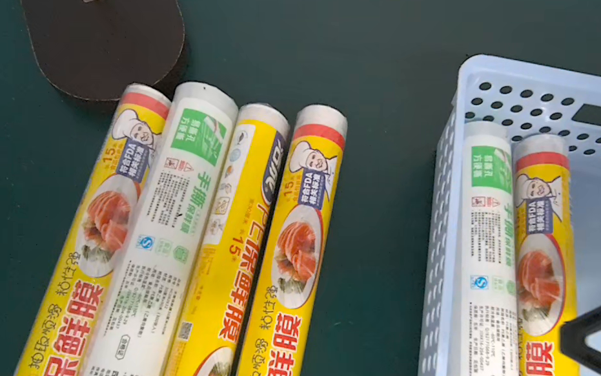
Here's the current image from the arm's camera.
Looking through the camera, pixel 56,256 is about 32.7 cm away.
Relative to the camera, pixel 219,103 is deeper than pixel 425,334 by 5.4 cm.
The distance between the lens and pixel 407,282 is 31.2 cm.
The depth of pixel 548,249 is 27.6 cm.
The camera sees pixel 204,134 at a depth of 31.5 cm.
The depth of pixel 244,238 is 29.1 cm.
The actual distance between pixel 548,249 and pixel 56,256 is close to 34.7 cm.
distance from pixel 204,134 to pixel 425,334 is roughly 19.8 cm
